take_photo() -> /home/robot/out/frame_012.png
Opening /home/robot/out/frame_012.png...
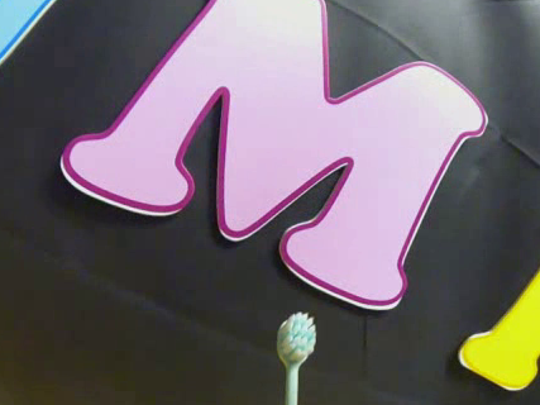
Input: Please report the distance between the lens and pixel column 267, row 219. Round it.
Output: around 15 inches
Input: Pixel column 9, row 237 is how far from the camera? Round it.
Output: around 13 inches
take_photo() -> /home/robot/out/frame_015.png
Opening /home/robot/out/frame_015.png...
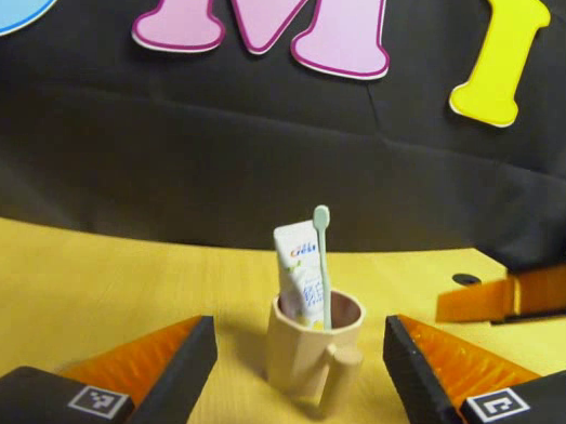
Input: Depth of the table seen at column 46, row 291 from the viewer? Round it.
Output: around 13 inches
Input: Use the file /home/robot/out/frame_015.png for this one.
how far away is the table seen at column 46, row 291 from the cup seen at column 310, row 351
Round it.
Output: around 12 inches
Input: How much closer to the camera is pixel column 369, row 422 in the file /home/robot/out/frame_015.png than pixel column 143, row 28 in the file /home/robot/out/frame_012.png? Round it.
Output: 4 inches
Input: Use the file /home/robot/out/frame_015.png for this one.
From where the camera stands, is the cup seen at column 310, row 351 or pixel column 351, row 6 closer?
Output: the cup seen at column 310, row 351
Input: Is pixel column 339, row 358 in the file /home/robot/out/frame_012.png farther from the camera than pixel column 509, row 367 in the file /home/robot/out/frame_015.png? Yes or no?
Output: yes
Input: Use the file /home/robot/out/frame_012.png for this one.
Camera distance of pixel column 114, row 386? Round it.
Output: around 14 inches
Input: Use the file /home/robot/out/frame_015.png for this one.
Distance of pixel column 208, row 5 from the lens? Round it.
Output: around 14 inches
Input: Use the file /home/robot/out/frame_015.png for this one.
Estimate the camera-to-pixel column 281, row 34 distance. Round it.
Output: around 16 inches
